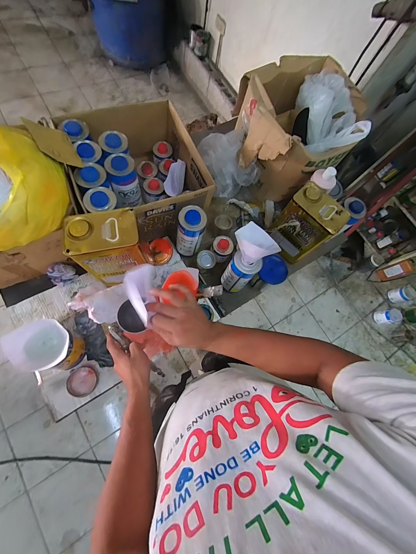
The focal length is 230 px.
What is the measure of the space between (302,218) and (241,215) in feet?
0.889

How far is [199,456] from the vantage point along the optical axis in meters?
0.285

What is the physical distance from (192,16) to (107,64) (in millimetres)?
799

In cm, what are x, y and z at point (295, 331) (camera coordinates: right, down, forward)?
(58.7, 36.6, 154.3)

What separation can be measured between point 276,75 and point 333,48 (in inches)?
25.05

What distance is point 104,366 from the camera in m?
0.672

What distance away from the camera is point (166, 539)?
218mm

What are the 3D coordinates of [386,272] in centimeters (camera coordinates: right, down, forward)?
(138.6, -3.3, 178.2)

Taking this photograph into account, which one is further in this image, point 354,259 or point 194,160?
point 354,259

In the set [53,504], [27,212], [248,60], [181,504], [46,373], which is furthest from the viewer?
[248,60]

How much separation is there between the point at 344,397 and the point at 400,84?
140.6 cm

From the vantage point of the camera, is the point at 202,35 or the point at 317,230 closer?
the point at 317,230

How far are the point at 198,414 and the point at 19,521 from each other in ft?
4.483

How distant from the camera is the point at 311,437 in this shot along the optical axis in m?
0.247

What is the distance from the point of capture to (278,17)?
1.318 meters

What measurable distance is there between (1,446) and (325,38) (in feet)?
8.344

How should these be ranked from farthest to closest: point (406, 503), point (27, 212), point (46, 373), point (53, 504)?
point (53, 504) > point (46, 373) > point (27, 212) > point (406, 503)

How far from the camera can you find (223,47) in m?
1.728

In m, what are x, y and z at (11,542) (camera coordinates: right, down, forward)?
(-0.849, 1.146, 0.992)

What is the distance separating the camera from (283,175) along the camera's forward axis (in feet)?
2.638

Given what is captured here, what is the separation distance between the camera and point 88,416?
3.885 ft

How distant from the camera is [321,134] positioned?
779 millimetres

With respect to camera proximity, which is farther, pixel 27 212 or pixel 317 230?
pixel 317 230
